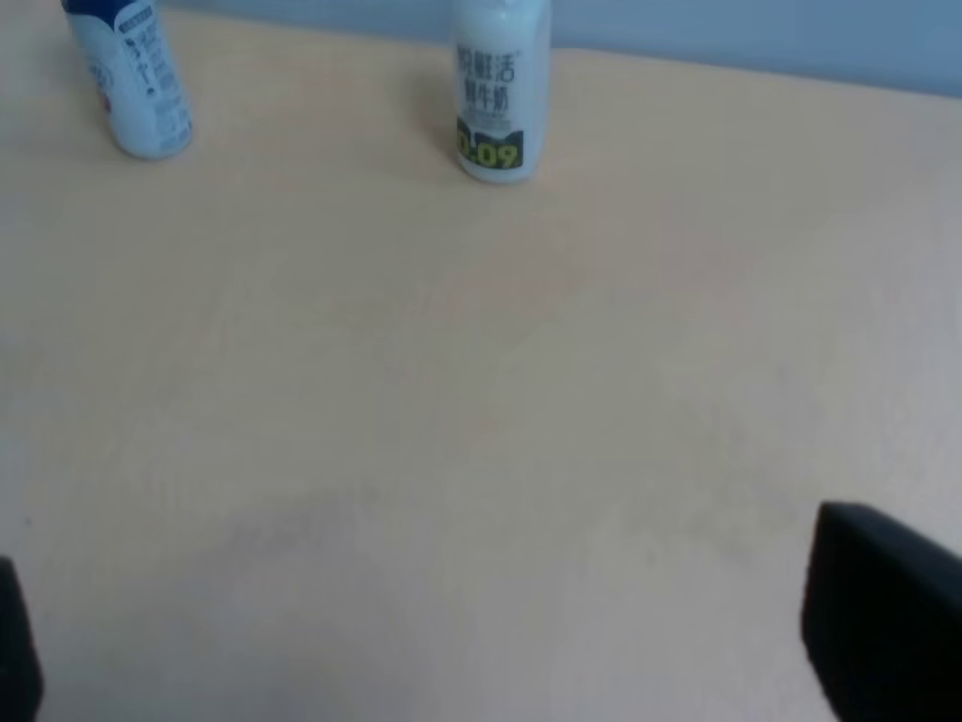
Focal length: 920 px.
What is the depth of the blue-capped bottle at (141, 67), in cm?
53.6
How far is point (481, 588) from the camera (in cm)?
41.6
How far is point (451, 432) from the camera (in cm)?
46.6
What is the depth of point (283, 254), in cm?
54.1
